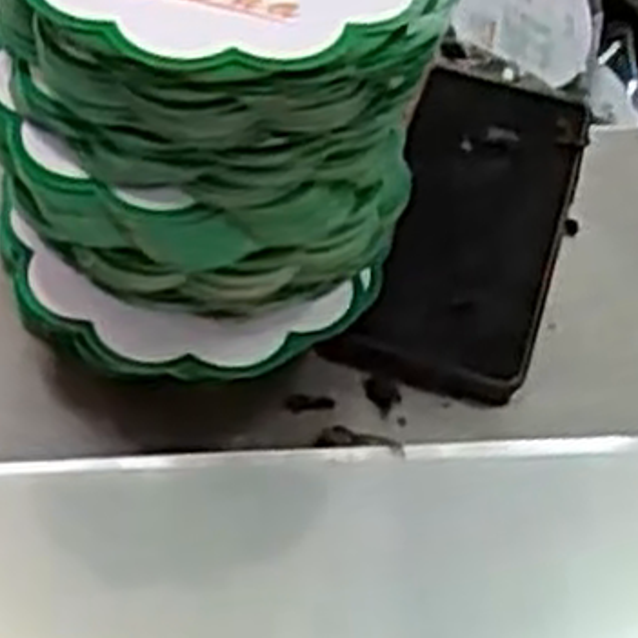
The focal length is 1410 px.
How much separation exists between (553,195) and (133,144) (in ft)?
0.755

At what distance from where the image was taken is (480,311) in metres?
0.559

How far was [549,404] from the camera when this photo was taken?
0.552 m

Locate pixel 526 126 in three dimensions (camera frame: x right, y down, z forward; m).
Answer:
(0.089, -0.083, 0.617)

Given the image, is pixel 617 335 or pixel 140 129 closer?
pixel 140 129

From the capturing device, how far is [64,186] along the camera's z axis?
441 millimetres

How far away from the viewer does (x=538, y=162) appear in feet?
1.999

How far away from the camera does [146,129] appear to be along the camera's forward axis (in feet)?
1.394

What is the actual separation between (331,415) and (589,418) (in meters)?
0.100

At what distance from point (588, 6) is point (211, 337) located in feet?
2.454

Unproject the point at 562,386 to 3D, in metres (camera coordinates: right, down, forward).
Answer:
(0.093, 0.026, 0.559)

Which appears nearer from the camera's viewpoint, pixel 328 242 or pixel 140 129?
pixel 140 129

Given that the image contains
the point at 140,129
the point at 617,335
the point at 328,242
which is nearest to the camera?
the point at 140,129

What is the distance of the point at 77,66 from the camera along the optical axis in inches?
16.66

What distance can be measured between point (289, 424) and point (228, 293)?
0.242ft

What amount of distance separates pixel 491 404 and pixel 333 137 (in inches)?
6.09

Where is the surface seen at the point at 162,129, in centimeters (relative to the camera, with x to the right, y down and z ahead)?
(-4.7, -5.7, 42.3)

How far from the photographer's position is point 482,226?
0.588 metres

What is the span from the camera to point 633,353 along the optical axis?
577 mm

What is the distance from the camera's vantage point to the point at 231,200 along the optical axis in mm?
439

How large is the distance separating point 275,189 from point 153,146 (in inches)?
1.63

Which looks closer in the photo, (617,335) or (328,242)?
(328,242)

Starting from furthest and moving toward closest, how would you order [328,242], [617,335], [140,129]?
[617,335] → [328,242] → [140,129]
